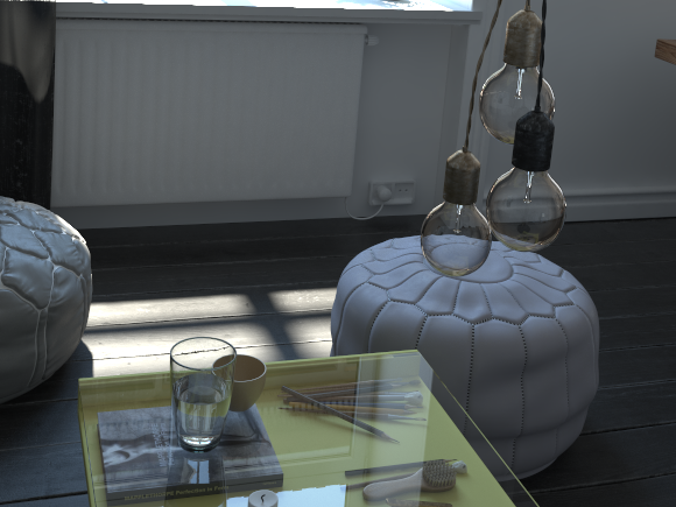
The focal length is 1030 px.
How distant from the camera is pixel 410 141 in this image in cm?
359

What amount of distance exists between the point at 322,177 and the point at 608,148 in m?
1.08

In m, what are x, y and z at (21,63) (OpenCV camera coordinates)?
(-0.89, -0.53, 2.84)

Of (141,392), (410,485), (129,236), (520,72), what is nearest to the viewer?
(520,72)

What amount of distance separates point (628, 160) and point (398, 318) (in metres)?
1.91

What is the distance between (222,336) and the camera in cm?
277

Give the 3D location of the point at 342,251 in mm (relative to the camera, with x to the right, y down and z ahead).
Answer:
(13, -10, 3355)

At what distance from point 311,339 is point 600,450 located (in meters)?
0.78

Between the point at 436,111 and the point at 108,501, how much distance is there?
28.1ft

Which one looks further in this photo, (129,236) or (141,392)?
(141,392)

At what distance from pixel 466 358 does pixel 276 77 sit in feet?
4.70

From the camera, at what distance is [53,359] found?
240 centimetres

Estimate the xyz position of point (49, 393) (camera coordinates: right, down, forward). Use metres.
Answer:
(-0.66, 0.31, 2.45)

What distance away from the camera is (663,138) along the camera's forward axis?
378 centimetres

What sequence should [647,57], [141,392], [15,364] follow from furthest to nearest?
[141,392] → [647,57] → [15,364]

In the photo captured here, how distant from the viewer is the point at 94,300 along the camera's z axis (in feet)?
9.51

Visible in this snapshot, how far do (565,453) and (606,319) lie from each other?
0.74 m

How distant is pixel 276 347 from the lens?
8.99 ft

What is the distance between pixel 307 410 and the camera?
10.6m

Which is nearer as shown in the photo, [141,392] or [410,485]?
[410,485]

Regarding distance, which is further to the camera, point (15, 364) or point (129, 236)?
point (129, 236)

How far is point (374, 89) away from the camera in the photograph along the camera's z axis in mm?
3474

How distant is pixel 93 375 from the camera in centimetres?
254
